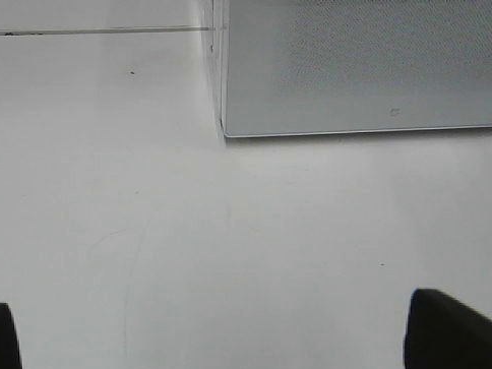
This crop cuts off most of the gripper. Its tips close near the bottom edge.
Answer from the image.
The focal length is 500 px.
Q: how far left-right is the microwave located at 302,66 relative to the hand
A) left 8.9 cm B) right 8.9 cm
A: B
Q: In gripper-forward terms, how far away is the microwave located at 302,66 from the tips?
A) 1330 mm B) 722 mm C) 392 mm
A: C
